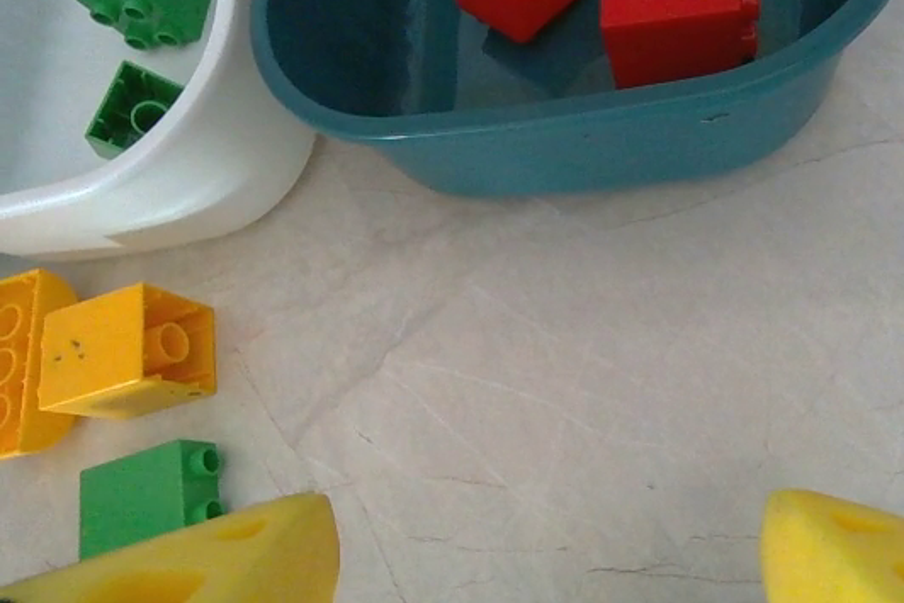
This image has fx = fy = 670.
(1) alignment move for the white tub near column 228, row 150 (m)?
Solution: left by 0.093; up by 0.019
(2) left/right distance from the fingertips to the dark teal tub near column 364, row 43
(in m)
Solution: left by 0.059
(3) Would you need to slide right to line up with the small green brick near column 160, row 490?
Solution: No
(4) How far above or below the gripper's pointing line is the dark teal tub near column 364, row 43 in the wrist camera image (m)?
Solution: up by 0.045
(5) So how far away from us is the white tub near column 228, row 150 in this picture (m)? Digits only.
Solution: 0.196
